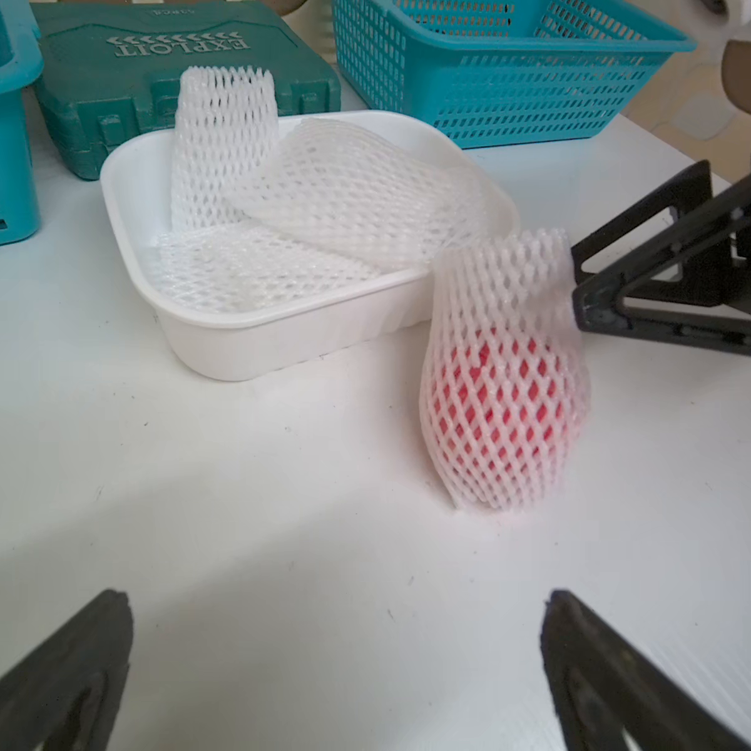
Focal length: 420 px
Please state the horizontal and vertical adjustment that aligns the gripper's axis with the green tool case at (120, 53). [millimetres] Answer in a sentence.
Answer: In the gripper's own frame, pointing the fingers straight at the green tool case at (120, 53) calls for a shift of 178 mm to the left and 152 mm up.
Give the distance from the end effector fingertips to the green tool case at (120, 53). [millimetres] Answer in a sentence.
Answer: The Euclidean distance from the gripper fingertips to the green tool case at (120, 53) is 426 mm.
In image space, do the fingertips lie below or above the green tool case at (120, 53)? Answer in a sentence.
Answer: The fingertips appear below the green tool case at (120, 53) in the frame.
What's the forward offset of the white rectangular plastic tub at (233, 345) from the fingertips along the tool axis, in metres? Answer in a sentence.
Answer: The forward distance from the fingertips along the tool axis to the white rectangular plastic tub at (233, 345) is 0.140 m.
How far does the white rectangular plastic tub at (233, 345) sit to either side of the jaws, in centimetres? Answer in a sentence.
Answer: With respect to the gripper tips, the lateral displacement of the white rectangular plastic tub at (233, 345) is 5.5 cm to the left.
